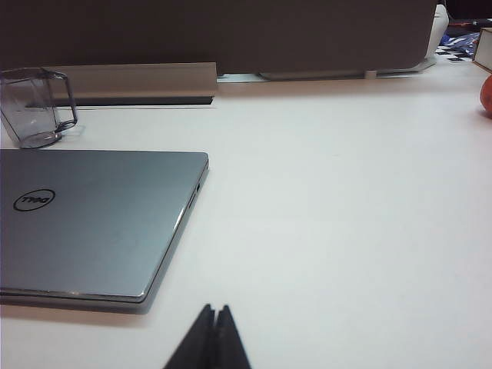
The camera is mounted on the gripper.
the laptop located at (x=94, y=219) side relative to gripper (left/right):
Left.
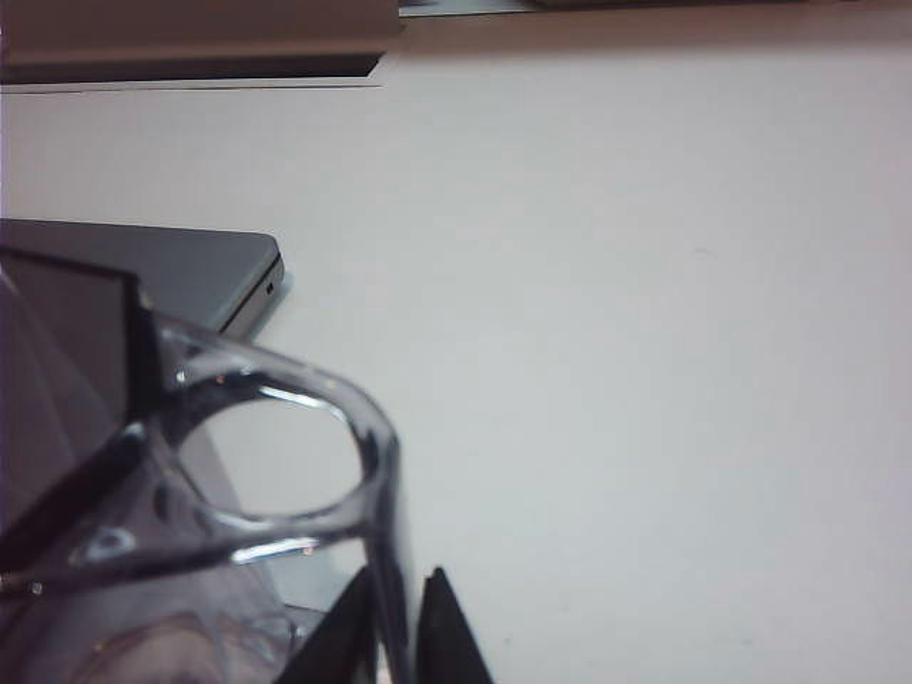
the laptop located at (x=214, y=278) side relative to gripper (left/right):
Left.
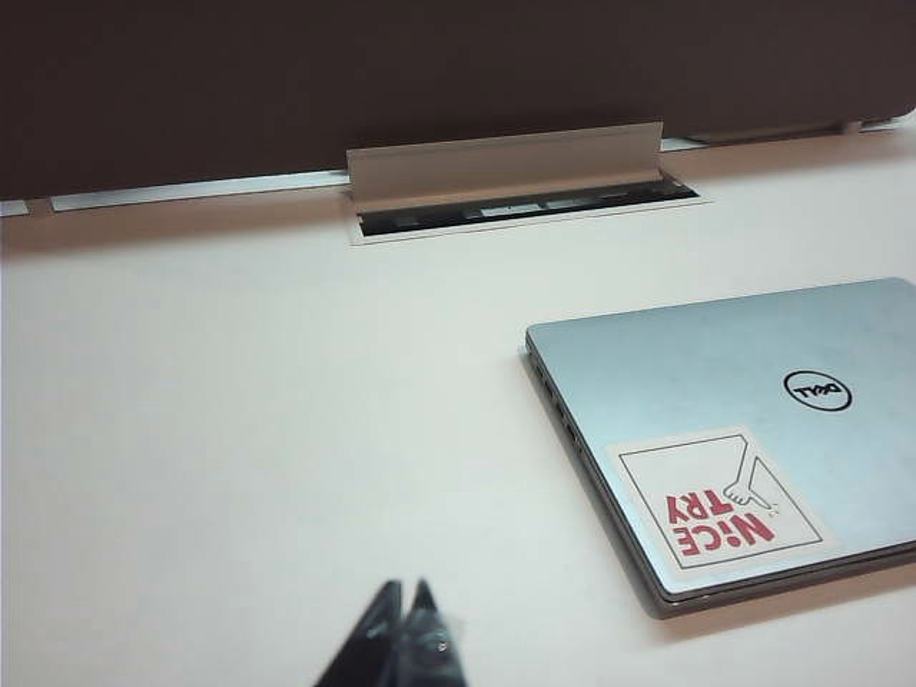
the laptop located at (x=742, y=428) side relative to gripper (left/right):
Right.
